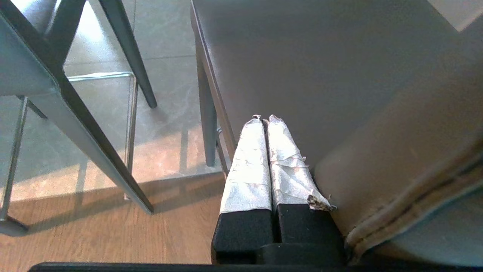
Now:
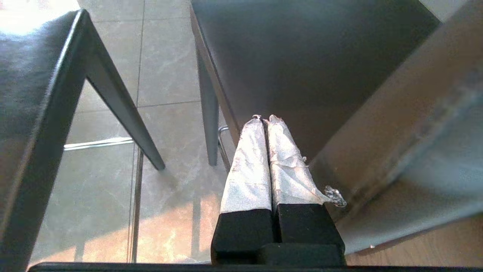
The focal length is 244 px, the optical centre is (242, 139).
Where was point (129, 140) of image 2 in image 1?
[125, 86]
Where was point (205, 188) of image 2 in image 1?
[192, 122]
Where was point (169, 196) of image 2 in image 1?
[160, 127]
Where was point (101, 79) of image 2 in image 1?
out of view
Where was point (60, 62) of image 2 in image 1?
out of view
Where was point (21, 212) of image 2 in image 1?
[63, 16]
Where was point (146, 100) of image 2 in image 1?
hidden
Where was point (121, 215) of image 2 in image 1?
[118, 142]
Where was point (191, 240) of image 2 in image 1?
[179, 160]
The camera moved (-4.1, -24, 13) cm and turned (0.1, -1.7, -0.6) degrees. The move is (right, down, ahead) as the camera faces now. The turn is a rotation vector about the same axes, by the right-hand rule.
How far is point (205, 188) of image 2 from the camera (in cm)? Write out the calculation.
Match in image 1: (192, 122)
Lens distortion: small
With the camera's turn undone = (192, 122) rotated by (-0.1, 1.7, 0.6) degrees = (200, 122)
Parallax in y = 122 − 188 = -66 px
Pixels from centre = 122 − 139 = -17 px
Depth = (focal length × move down − pixels from centre × move ahead) / parallax = (244 × (-24) − (-17) × 13) / (-66) = (-5856 − (-221)) / (-66) = -5635 / (-66) = 85.4 cm
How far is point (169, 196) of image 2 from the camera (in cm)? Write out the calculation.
Match in image 1: (160, 127)
Lens distortion: small
With the camera's turn undone = (160, 127) rotated by (-0.1, 1.7, 0.6) degrees = (168, 127)
Parallax in y = 127 − 196 = -69 px
Pixels from centre = 127 − 139 = -12 px
Depth = (focal length × move down − pixels from centre × move ahead) / parallax = (244 × (-24) − (-12) × 13) / (-69) = (-5856 − (-156)) / (-69) = -5700 / (-69) = 82.6 cm
